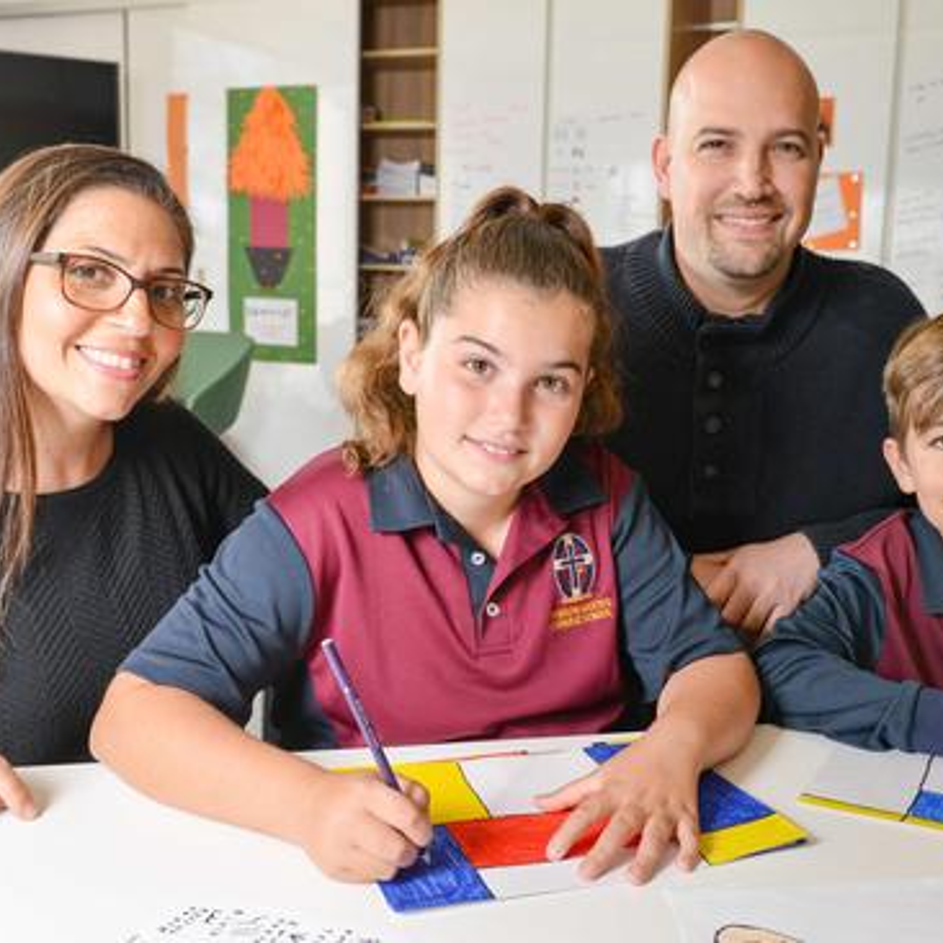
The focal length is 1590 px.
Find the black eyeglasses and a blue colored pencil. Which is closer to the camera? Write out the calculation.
Black eyeglasses: pixel (119, 287), depth ≈ 126.1 cm
Blue colored pencil: pixel (361, 722), depth ≈ 95.9 cm
Comparison: 95.9 < 126.1
Closer to the camera: blue colored pencil
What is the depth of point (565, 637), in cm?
126.8
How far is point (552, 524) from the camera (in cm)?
127.5
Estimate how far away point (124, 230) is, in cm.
126.2
